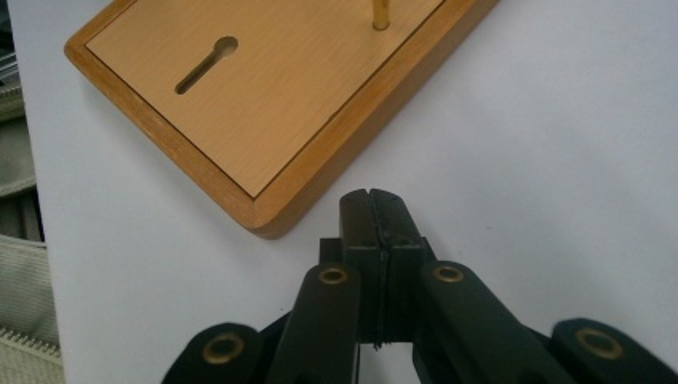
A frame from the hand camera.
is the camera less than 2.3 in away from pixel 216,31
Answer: No
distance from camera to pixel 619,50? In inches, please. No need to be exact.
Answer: 5 in
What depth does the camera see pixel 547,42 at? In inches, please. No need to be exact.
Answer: 6 in
